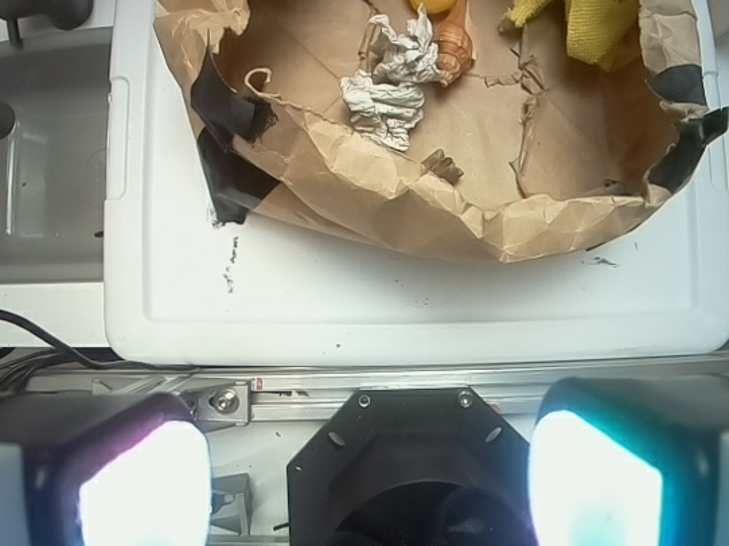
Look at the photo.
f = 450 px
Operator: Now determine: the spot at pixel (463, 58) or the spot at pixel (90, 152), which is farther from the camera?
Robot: spot at pixel (90, 152)
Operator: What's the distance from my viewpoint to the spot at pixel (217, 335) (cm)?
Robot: 27.7
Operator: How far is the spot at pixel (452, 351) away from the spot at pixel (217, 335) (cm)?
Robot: 14.7
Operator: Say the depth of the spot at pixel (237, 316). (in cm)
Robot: 27.8
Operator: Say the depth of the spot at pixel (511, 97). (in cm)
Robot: 28.3
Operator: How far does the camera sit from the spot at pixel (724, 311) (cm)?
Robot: 27.6
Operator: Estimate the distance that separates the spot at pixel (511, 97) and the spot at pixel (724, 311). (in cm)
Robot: 19.7
